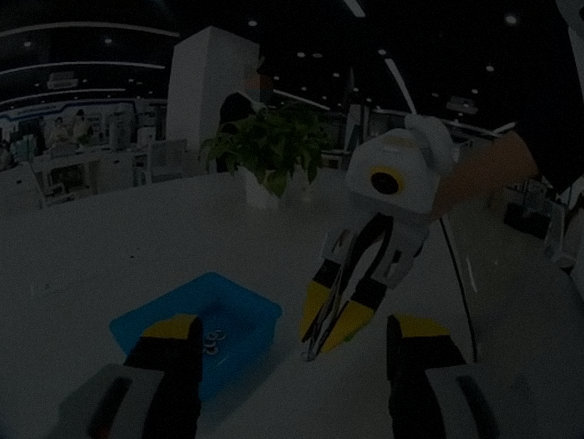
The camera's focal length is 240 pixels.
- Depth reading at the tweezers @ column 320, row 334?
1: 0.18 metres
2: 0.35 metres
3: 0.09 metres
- 1: 0.18 metres
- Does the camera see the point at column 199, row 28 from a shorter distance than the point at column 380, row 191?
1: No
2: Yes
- 1: No
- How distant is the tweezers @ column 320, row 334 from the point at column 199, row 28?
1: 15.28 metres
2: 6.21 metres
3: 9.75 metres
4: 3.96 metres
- 4: 3.96 metres
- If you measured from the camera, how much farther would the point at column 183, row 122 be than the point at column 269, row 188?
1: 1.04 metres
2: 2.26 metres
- 2: 2.26 metres
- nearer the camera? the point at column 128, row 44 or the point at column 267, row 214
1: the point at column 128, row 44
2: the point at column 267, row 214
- 2: the point at column 267, row 214
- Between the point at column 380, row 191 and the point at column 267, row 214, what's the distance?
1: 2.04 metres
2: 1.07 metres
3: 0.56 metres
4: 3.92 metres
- 3: 0.56 metres
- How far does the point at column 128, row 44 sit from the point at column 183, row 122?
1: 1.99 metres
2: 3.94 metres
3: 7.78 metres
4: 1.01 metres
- 1: 1.99 metres
